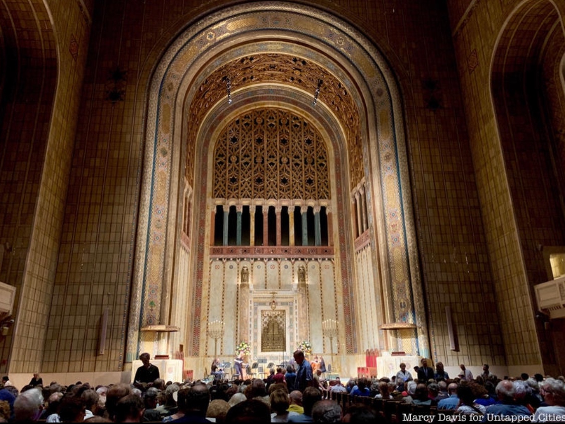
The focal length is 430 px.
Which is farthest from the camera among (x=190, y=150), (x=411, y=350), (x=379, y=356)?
(x=190, y=150)

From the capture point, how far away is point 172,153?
1157 cm

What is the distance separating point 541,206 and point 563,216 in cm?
59

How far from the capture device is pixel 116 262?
10.0 m

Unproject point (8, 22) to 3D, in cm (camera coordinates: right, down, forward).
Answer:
(-613, -424, 956)

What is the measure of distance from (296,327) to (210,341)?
3.06 m

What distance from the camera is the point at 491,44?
10726mm

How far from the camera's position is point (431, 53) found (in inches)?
498

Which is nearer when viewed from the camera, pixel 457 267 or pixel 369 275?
pixel 457 267

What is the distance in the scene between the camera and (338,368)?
584 inches

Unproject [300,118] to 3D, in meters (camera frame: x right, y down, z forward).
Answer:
(0.74, -3.88, 17.78)

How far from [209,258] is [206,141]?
4.63m

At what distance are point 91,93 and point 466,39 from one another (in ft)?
34.2

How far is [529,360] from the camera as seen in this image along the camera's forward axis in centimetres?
925

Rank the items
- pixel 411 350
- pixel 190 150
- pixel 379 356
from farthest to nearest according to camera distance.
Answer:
1. pixel 190 150
2. pixel 379 356
3. pixel 411 350

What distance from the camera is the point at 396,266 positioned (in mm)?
11047

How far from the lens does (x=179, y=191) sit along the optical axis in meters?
12.0

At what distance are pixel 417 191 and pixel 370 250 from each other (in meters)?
3.22

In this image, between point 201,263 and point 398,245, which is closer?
point 398,245

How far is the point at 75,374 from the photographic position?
9.16m

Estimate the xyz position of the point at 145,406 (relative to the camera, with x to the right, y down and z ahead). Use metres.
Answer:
(-1.28, 1.82, 4.00)

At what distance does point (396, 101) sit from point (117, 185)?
311 inches

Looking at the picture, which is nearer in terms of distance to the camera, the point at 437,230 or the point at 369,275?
the point at 437,230
